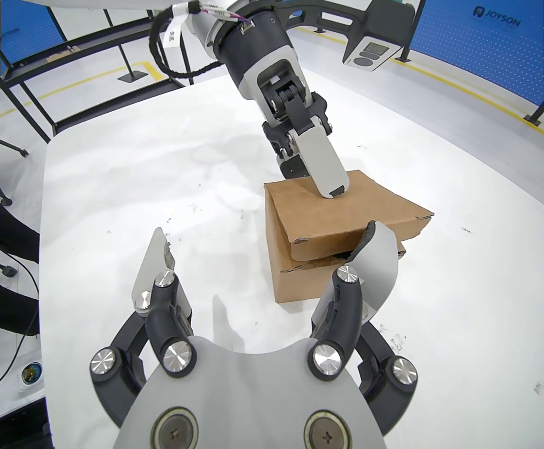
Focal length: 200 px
Query: The carton seen at <340, 220> is how far from the camera?
(a) 11.9 cm
(b) 18.2 cm
Result: a
Query: The bare tabletop seen at <127, 169> is how far from the camera?
(a) 31.4 cm
(b) 7.2 cm
(c) 65.7 cm
(d) 15.0 cm
Result: a
Query: The spot at <262, 330> is how far from the camera?
(a) 17.7 cm
(b) 8.5 cm
Result: a
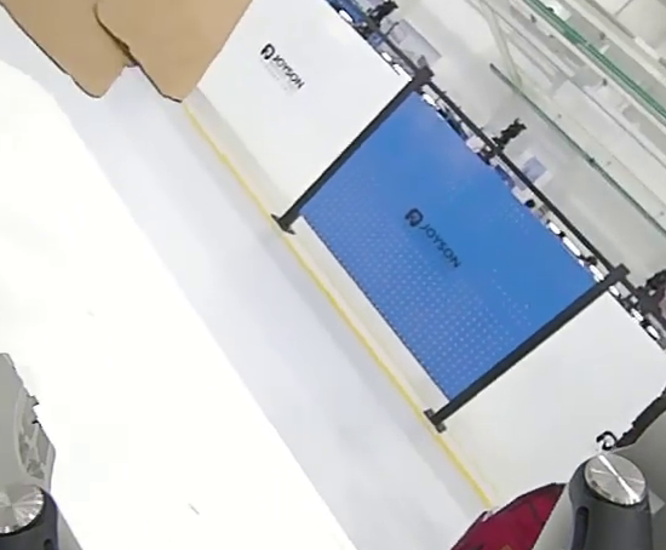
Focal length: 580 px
Query: The spot at <251, 69> is how far from the camera?
(a) 92.7 cm
(b) 178.0 cm
(c) 341.7 cm
Result: c
Query: The spot at <281, 40> is how far from the camera?
(a) 222.9 cm
(b) 334.8 cm
Result: b
Query: The spot at <461, 247> is how far from the camera?
(a) 2374.4 cm
(b) 1171.0 cm
(c) 284.8 cm
(d) 577.5 cm
Result: c
